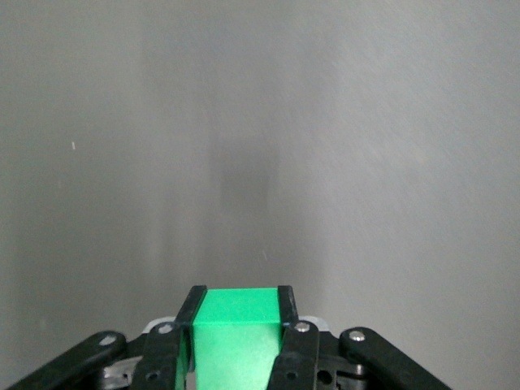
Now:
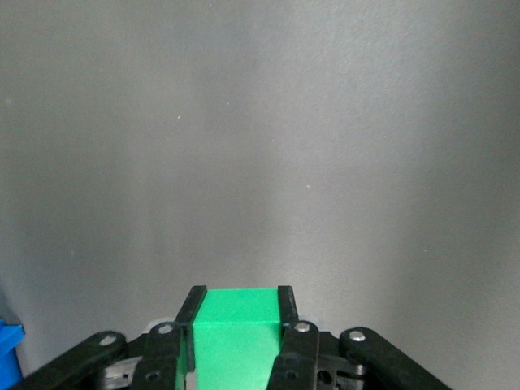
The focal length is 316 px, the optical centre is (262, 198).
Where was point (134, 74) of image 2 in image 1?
hidden
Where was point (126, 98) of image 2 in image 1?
hidden
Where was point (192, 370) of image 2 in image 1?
moved
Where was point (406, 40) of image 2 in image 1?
[493, 310]
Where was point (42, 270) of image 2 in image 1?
out of view
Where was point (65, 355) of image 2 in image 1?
on the gripper
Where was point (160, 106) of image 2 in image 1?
hidden
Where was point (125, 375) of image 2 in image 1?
on the gripper
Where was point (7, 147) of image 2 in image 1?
hidden
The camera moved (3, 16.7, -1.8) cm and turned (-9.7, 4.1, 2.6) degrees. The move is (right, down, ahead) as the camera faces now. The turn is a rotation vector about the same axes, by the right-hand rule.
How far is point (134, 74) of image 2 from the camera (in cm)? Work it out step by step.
Same point in image 1: hidden, so can't triangulate
Depth by eye ≈ 27.9 cm
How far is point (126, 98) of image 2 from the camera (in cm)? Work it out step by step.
Same point in image 1: hidden, so can't triangulate
Depth by eye ≈ 28.5 cm
